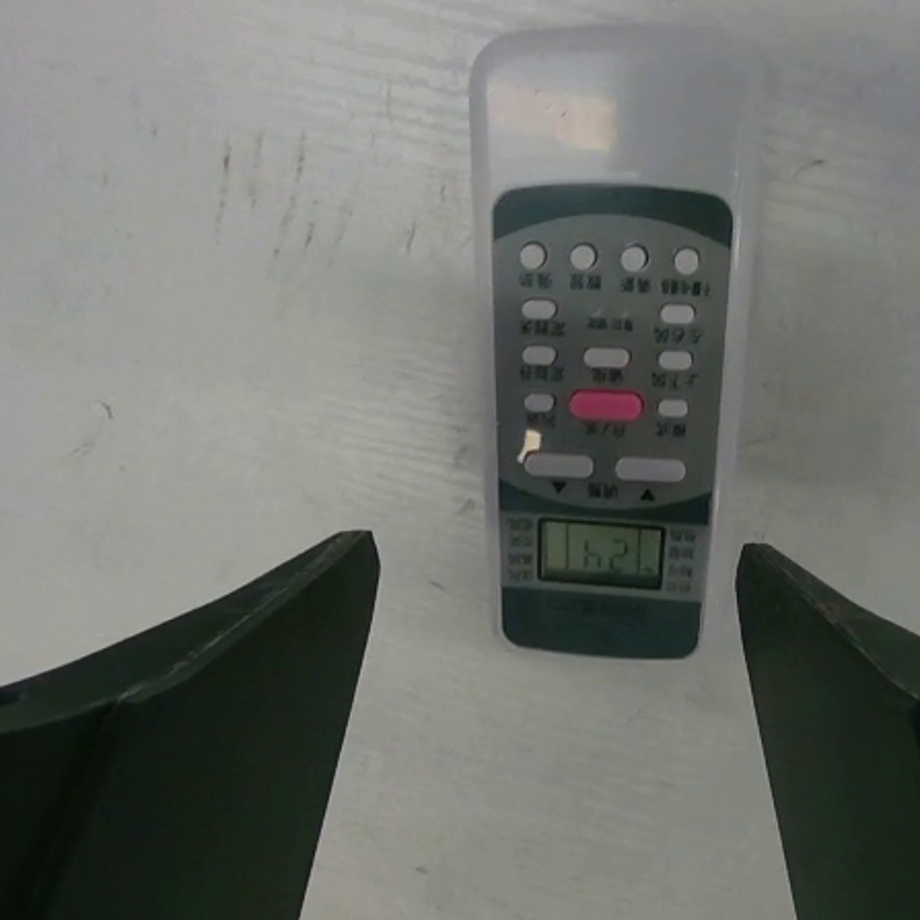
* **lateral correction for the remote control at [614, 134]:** Right
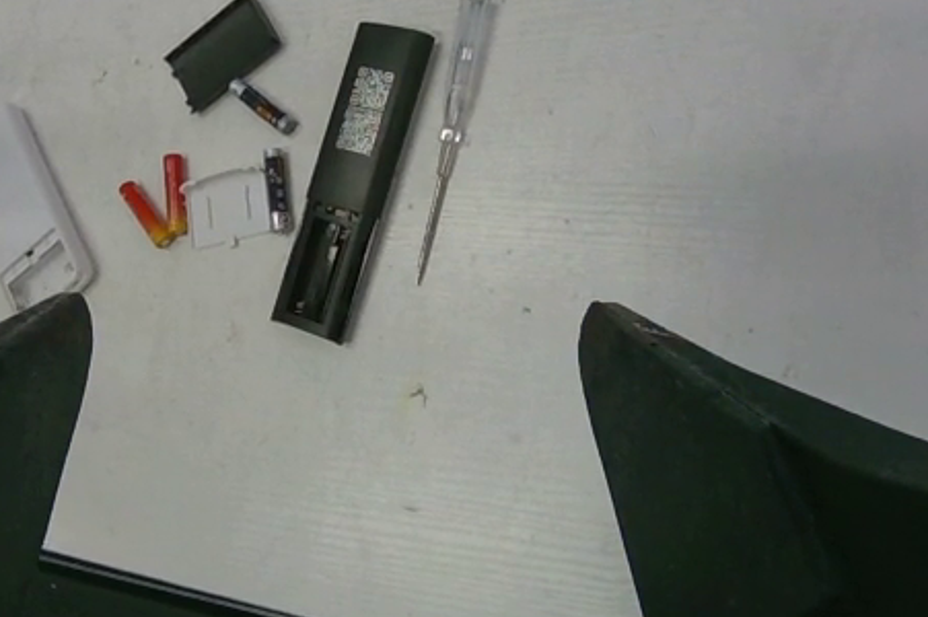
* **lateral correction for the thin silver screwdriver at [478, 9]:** Right
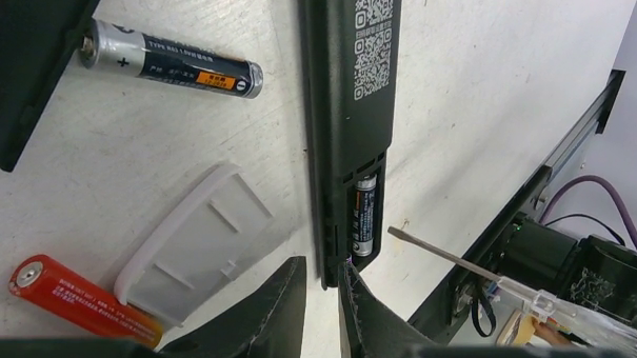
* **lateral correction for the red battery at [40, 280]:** Left
